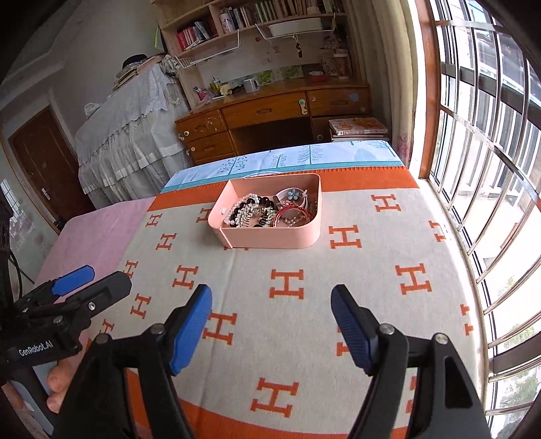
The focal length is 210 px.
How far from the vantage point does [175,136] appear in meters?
1.248

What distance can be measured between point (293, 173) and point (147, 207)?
27.21 inches

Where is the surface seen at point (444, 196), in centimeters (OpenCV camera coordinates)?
(79.8, -16.9, 69.1)

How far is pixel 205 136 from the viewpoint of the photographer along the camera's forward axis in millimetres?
1179

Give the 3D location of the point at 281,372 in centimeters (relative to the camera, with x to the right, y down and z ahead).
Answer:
(1.2, 15.8, 19.6)

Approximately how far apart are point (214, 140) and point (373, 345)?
1.363 m

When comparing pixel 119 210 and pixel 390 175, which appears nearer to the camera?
pixel 390 175

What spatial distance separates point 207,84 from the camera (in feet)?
4.292

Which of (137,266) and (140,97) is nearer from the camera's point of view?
(137,266)

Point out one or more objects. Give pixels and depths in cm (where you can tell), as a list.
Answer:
- pink box (271, 239): 30.1 cm
- red bangle (290, 213)
- barred window (490, 169)

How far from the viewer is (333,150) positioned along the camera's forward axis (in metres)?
0.476

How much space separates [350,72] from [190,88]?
1124mm

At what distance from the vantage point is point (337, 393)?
16.3 cm

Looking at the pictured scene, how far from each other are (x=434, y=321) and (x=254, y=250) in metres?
0.283

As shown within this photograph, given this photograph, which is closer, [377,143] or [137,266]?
[137,266]

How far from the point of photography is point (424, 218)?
0.275 m

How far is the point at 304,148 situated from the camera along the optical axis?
51.7cm

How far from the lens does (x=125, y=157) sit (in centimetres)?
124.3
